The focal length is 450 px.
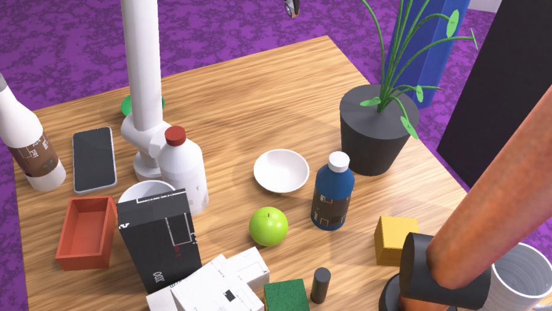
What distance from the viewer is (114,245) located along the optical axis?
73.4 cm

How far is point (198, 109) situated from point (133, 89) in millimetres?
270

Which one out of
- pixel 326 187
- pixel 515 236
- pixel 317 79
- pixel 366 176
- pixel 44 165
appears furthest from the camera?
pixel 317 79

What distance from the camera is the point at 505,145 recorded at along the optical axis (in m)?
0.359

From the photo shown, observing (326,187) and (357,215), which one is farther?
(357,215)

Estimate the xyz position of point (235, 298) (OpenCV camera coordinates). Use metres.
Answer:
(-0.043, 0.152, 0.481)

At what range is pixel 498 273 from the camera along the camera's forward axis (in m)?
0.694

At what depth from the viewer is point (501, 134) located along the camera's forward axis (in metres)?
1.632

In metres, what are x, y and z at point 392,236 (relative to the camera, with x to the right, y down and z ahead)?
(0.178, 0.124, 0.691)

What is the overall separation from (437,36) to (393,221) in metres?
1.367

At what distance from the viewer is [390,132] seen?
743mm

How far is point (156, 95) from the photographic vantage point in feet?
2.286

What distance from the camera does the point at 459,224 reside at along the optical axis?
43.6cm

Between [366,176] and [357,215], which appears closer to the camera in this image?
[357,215]

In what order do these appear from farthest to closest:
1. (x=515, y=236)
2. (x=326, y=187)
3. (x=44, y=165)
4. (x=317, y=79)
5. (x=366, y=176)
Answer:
(x=317, y=79)
(x=366, y=176)
(x=44, y=165)
(x=326, y=187)
(x=515, y=236)

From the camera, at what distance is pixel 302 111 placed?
37.34 inches

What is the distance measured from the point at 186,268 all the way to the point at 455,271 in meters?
0.368

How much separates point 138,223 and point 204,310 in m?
0.143

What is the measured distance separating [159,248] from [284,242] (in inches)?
8.81

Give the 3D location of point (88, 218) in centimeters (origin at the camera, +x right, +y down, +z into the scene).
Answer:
(-31.6, 10.6, 76.3)

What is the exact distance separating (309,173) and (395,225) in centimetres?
19.9

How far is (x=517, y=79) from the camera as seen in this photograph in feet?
4.919

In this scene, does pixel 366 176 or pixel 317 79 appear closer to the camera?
pixel 366 176
